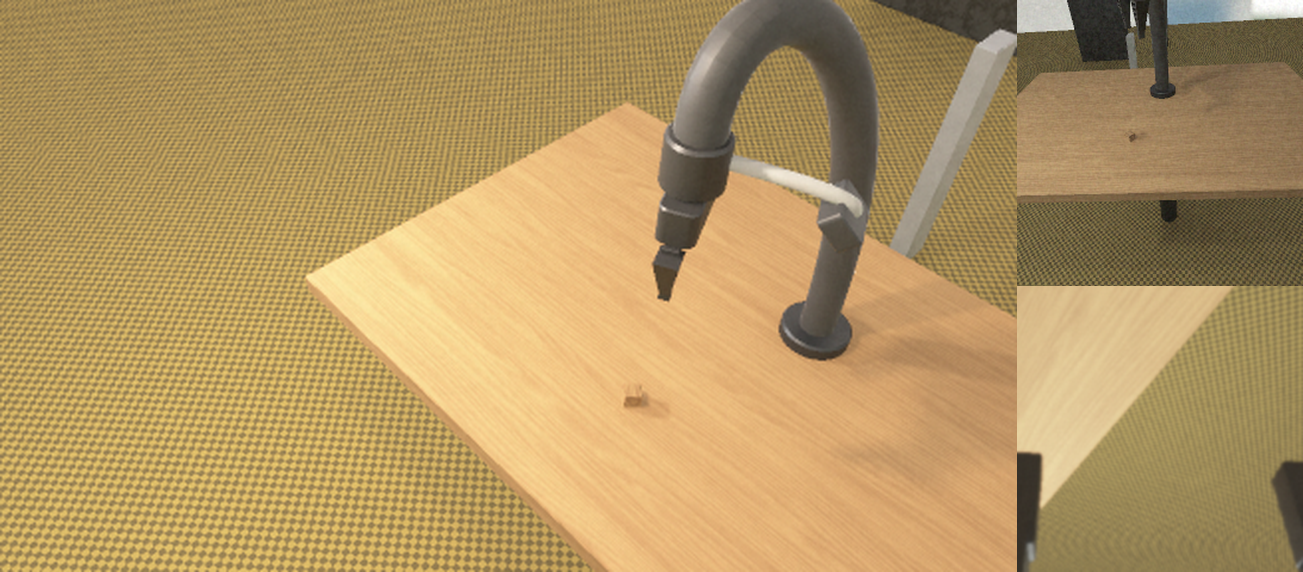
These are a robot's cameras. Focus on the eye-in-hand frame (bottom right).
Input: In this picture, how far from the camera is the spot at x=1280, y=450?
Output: 194.7 centimeters
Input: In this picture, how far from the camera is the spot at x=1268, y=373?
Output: 160.6 centimeters
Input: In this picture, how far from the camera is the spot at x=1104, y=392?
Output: 51.3 centimeters
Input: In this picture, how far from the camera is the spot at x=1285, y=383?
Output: 165.1 centimeters
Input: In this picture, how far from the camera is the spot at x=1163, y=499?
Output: 216.7 centimeters
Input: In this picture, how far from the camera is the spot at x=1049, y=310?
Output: 42.2 centimeters
